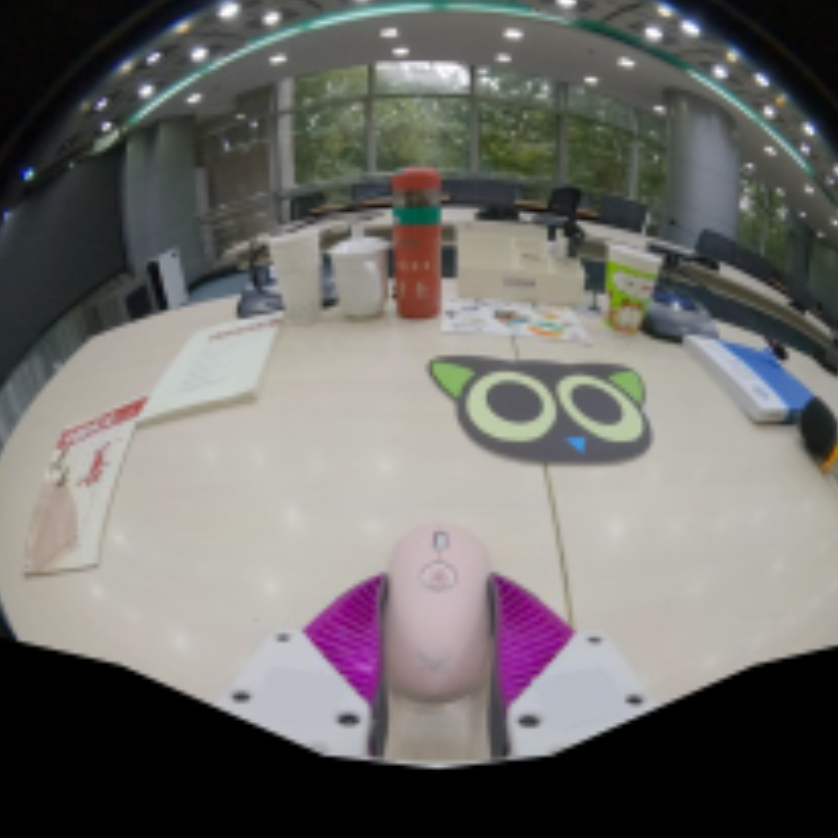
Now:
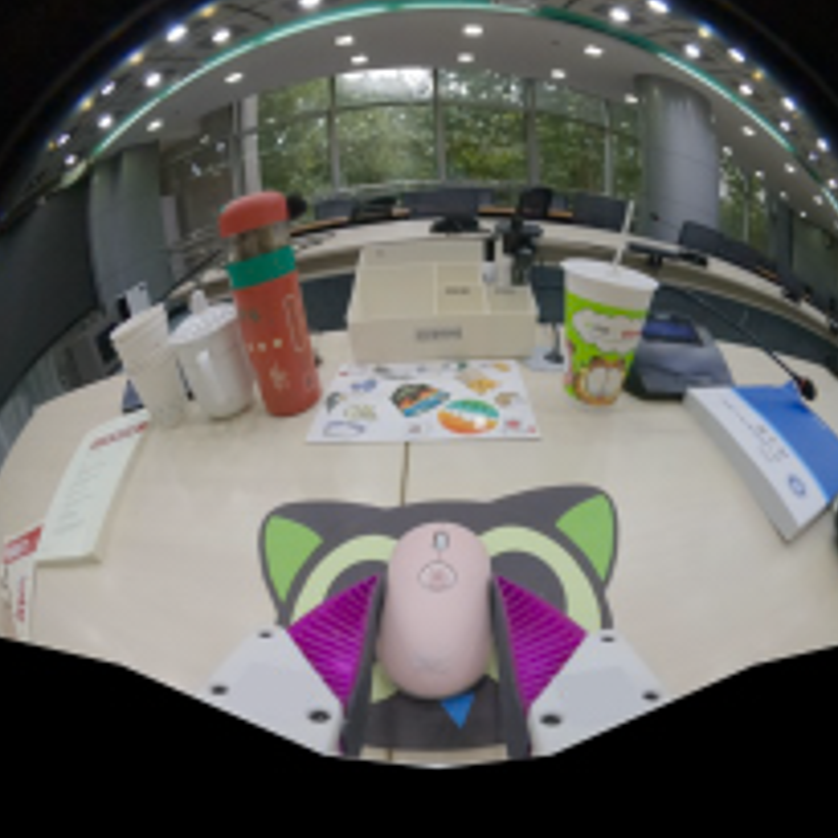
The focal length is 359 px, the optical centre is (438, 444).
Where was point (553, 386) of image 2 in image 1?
[596, 322]
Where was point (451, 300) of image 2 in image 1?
[527, 262]
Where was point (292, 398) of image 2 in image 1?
[428, 305]
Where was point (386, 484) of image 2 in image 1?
[506, 352]
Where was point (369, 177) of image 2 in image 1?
[396, 164]
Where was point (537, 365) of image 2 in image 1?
[583, 312]
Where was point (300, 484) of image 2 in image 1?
[447, 350]
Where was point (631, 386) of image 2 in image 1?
[646, 327]
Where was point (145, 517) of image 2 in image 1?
[307, 369]
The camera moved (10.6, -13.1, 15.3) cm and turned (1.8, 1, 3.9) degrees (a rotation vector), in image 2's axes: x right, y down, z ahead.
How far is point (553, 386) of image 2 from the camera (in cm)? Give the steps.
Same point in image 1: (596, 322)
Lens distortion: too large to triangulate
Estimated depth ~ 36.6 cm
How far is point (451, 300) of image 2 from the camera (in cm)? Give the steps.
Same point in image 1: (527, 262)
Lens distortion: too large to triangulate
Estimated depth ~ 40.4 cm
